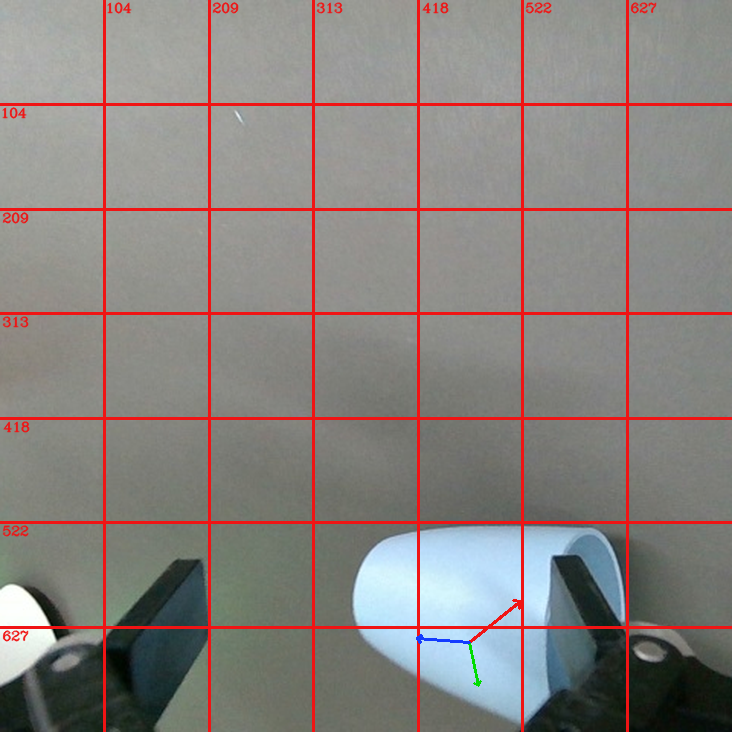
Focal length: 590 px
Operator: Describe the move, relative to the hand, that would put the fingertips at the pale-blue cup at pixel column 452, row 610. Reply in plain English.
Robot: Measured from the fingertips in the gripper frame, the pale-blue cup at pixel column 452, row 610 lies 23 millimeters to the right, 32 millimeters down and 54 millimeters forward.
